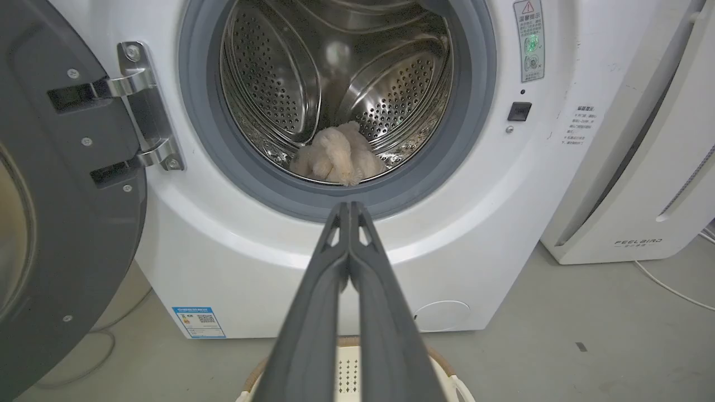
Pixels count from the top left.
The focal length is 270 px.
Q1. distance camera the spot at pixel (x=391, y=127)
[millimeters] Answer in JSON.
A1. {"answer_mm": 738}

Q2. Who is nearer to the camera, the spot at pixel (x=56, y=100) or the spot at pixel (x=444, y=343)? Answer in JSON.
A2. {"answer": "spot at pixel (x=56, y=100)"}

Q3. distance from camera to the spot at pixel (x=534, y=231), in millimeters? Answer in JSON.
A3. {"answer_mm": 405}

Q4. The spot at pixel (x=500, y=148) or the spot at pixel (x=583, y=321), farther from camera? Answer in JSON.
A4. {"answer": "spot at pixel (x=583, y=321)"}

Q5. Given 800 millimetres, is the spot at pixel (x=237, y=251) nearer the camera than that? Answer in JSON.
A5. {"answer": true}

